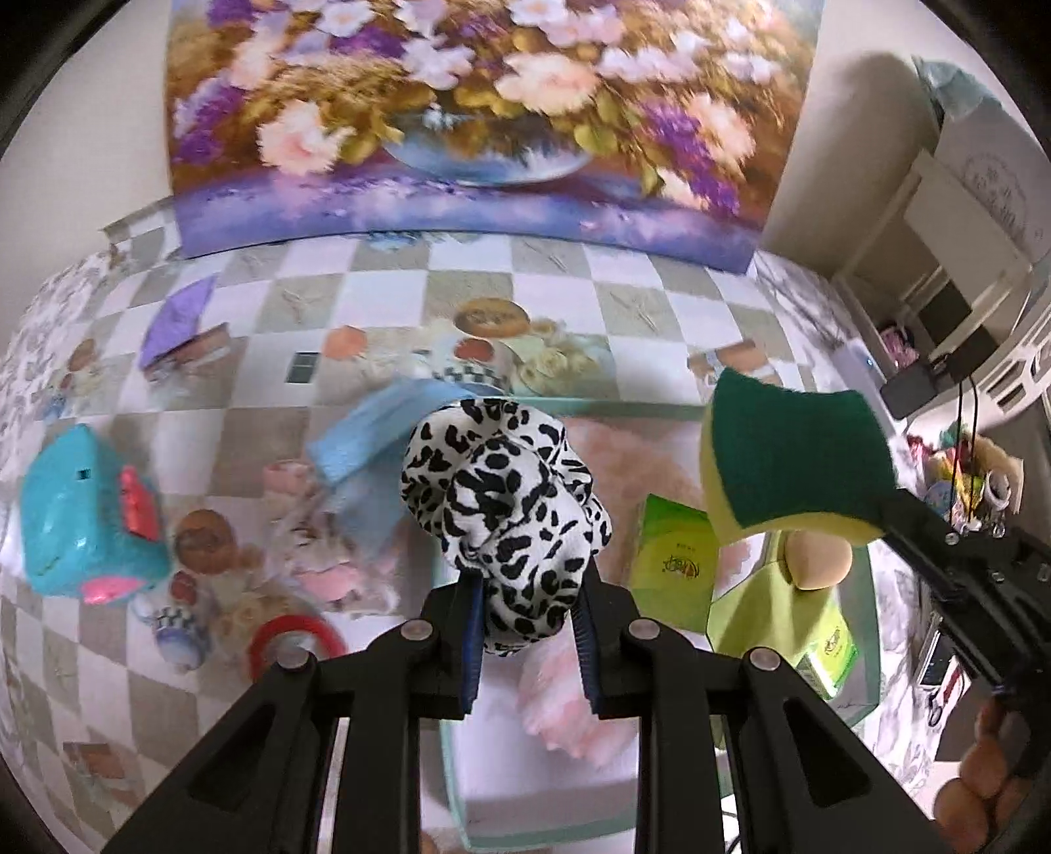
Which direction, right or left, would a camera pan that heads toward the green sponge? -> Right.
If you faced the camera, which of your ears, right or left, would be nearer to the green sponge? -> Left.
If depth keying removed only the more distant of the flower painting and the black-and-white leopard-print fabric scrunchie, would the black-and-white leopard-print fabric scrunchie stay in the picture? -> Yes.
If the flower painting is ranked as more distant from the camera than the green sponge, is that ranking wrong or correct? -> Correct.
